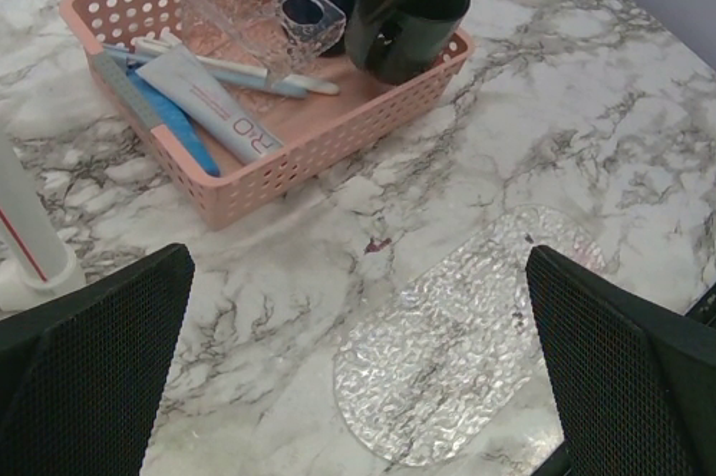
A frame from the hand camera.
To slide the white toothpaste tube to the nearest side edge of the photo, which way should it move, left or right? -> left
Which side of centre, left or right, is the only one the white toothpaste tube is absent from? -> right
